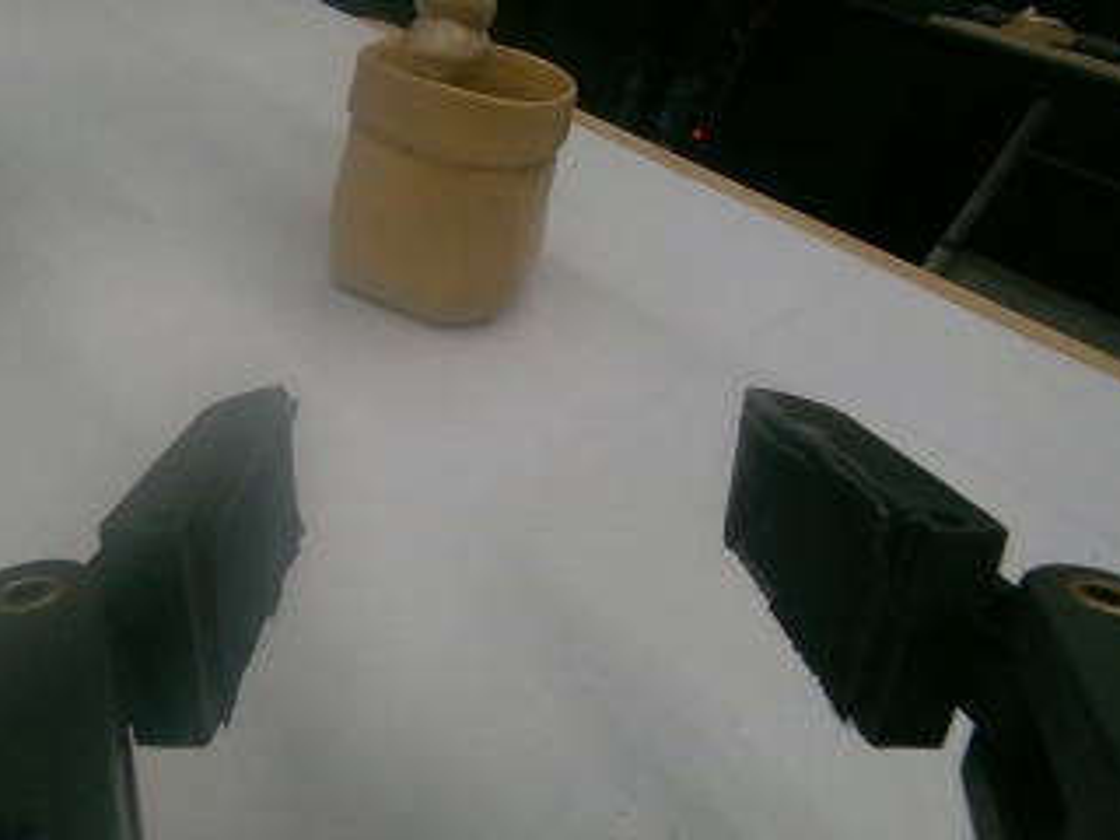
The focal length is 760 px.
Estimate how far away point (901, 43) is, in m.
0.957
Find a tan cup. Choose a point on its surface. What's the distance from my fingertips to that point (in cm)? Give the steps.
Where the fingertips would meet: pixel (514, 463), depth ≈ 11.2 cm
Tan cup: pixel (453, 145), depth ≈ 21.8 cm
Ahead = object depth - fingertip depth = 21.8 - 11.2 = 10.6 cm
Right of the fingertips ≈ -0.9 cm
Down from the fingertips ≈ -8.5 cm
Straight-line distance = sqrt(ahead^2 + right^2 + down^2) = sqrt(10.6^2 + (-0.9)^2 + (-8.5)^2) = 13.6 cm
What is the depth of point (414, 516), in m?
0.188
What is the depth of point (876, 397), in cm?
28.6
